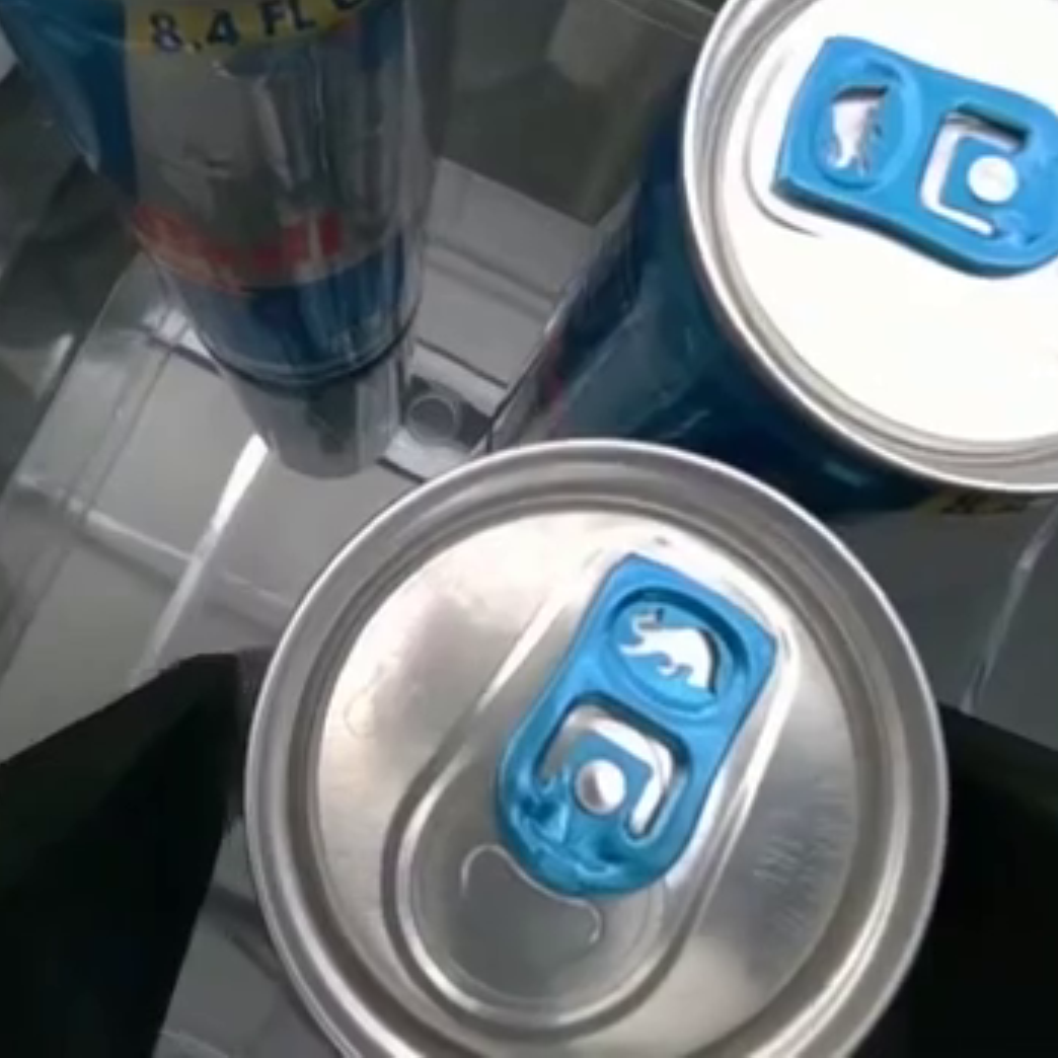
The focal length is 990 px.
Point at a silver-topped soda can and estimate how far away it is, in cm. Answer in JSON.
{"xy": [600, 795], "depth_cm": 6.9}
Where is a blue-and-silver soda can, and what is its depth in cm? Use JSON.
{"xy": [940, 293], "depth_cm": 8.1}
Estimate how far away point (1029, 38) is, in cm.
8.4
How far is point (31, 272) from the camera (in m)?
0.217
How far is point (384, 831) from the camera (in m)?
0.073
